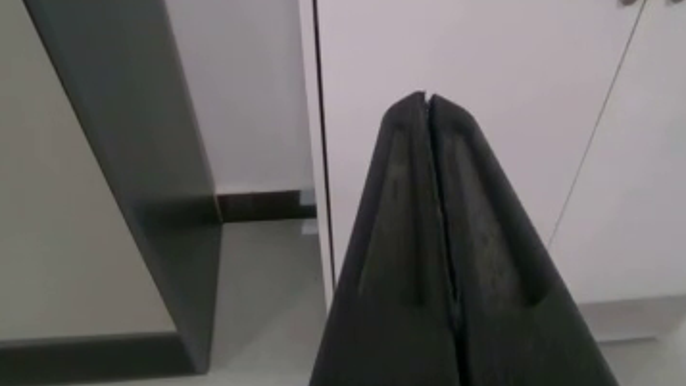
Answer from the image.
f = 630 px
Which one is more in the foreground, the spot at column 293, row 104 or the spot at column 600, row 144?
the spot at column 600, row 144
camera to the spot at column 47, row 64 distance pls
43.8 centimeters
What's the camera depth reading for the spot at column 131, row 217?
58.7 centimeters
Give the 3D distance separating the spot at column 45, row 79 and the spot at column 131, row 217.
17.3 centimeters
Estimate the distance between the camera and the spot at column 45, row 79.
44.9 centimeters
Depth comparison between the spot at column 133, row 333 and the spot at column 619, row 73: which is farther?
the spot at column 133, row 333
